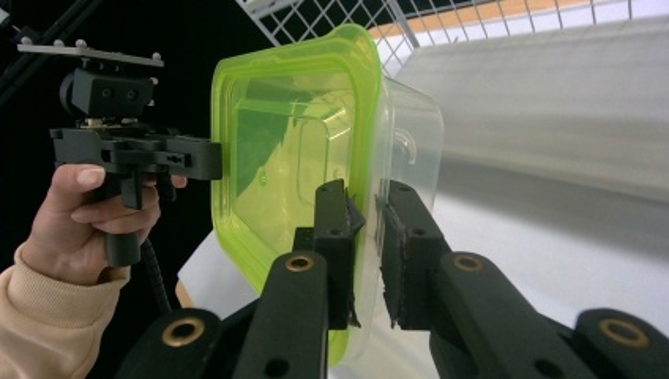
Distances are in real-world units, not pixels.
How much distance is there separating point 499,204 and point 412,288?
233 millimetres

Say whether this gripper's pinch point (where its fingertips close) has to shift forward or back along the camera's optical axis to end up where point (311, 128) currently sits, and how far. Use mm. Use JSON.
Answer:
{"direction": "forward", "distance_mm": 64}

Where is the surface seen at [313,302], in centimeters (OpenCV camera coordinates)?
(-0.3, 1.9, 5.8)

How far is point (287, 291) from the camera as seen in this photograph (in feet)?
0.199

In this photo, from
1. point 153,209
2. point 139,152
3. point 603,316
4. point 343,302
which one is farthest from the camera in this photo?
point 153,209

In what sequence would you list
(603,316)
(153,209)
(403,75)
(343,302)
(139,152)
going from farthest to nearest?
1. (403,75)
2. (153,209)
3. (139,152)
4. (343,302)
5. (603,316)

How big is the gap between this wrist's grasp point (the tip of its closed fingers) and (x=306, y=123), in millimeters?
80

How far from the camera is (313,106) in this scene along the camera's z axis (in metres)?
0.175

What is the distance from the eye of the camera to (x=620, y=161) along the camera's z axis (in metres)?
0.235

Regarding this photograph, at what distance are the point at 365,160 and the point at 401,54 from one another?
17.38 inches

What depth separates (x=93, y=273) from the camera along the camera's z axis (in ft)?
0.971

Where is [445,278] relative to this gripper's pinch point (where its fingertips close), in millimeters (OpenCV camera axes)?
(12, 11, -47)

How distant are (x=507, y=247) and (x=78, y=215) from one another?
313 millimetres

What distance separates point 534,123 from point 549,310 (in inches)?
6.26

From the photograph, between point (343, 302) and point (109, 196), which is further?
point (109, 196)

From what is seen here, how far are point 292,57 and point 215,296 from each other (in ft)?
1.220

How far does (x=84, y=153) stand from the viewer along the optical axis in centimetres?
21.6

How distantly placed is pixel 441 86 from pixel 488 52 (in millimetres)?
60

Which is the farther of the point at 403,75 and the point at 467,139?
the point at 403,75

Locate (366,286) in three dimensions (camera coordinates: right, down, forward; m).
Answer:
(0.010, 0.029, 0.102)

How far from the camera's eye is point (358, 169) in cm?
9.8

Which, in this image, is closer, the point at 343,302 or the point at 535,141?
the point at 343,302

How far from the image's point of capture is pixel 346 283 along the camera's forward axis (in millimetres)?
76

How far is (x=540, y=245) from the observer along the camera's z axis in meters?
0.240

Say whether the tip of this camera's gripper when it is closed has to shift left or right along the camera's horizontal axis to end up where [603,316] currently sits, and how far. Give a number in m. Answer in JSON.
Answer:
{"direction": "right", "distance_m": 0.035}

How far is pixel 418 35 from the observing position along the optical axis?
48.7 cm

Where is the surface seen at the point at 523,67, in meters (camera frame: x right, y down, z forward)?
(0.187, -0.121, 0.337)
